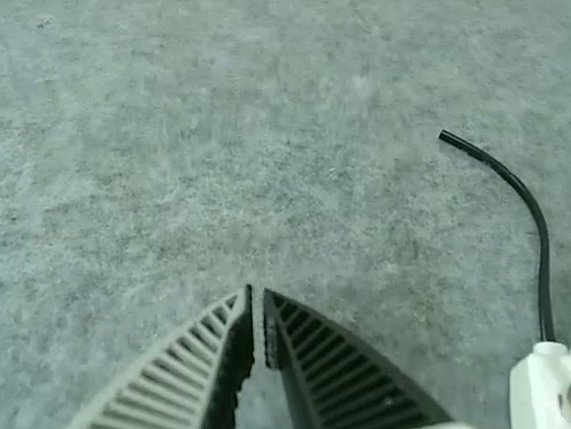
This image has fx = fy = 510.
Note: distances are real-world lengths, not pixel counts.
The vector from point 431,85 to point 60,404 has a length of 0.233 metres.
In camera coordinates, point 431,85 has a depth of 0.282 metres.
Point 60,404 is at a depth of 0.168 metres.
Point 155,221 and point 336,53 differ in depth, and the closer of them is point 155,221.
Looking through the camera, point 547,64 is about 0.301 metres away.
